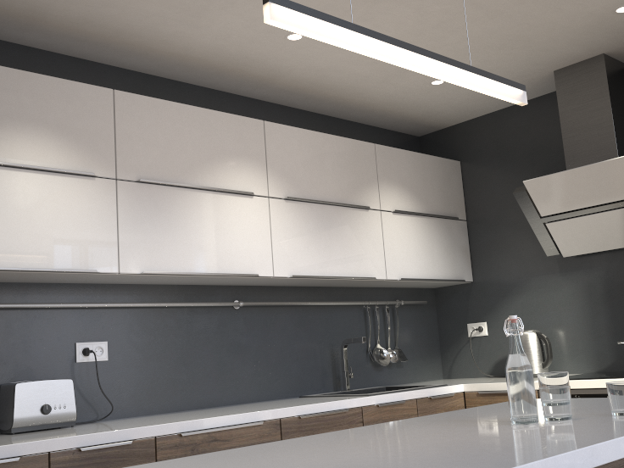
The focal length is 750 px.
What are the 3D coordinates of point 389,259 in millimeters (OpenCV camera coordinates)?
(441, 147, 4260)

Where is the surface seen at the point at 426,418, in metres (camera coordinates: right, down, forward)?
(0.34, 0.54, 2.20)

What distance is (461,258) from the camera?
186 inches

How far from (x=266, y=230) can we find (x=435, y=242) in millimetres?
1324

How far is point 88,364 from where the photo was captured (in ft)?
10.8

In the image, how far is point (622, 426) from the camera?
1.65 metres

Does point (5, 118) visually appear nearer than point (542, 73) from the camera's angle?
Yes

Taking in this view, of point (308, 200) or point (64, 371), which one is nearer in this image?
point (64, 371)

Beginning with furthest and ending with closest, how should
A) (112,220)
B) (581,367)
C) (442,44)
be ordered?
(581,367)
(442,44)
(112,220)

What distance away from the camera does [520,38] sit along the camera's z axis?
363 cm

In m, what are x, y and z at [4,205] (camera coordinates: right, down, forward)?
(-1.15, -0.11, 2.84)

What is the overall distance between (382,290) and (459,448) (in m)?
3.17

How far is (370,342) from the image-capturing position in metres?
4.50

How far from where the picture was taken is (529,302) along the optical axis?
4469 millimetres

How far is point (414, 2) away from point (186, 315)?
1793mm

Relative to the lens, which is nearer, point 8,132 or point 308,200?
point 8,132

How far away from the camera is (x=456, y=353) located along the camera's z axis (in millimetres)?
4838

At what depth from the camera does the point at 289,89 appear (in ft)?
13.4

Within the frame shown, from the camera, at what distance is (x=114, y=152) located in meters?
3.19

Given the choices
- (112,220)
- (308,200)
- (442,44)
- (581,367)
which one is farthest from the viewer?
(581,367)

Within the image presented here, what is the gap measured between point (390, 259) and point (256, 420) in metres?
1.49

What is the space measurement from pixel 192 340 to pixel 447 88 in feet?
6.54

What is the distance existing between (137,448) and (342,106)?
2.43m
